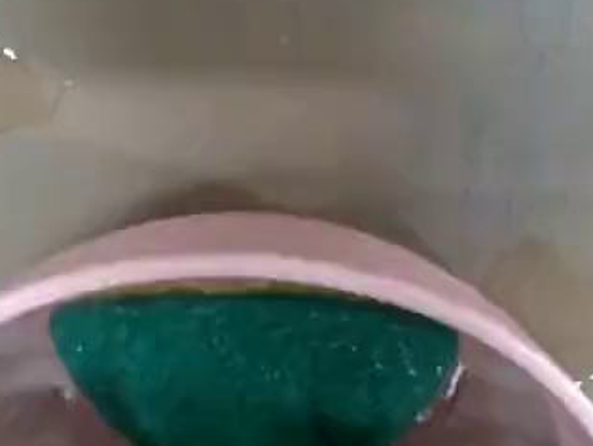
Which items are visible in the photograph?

A green sponge, a pink rounded container and a greyish surface

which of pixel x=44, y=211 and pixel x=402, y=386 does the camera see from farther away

pixel x=44, y=211

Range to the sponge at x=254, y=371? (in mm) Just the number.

122

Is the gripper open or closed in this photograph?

Cannot be determined; no gripper is clearly visible

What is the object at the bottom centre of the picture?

A green sponge

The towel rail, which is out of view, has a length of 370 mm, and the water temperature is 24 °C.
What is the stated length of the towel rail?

370 mm

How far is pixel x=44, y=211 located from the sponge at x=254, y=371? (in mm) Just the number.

60

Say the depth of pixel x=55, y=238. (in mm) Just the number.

154

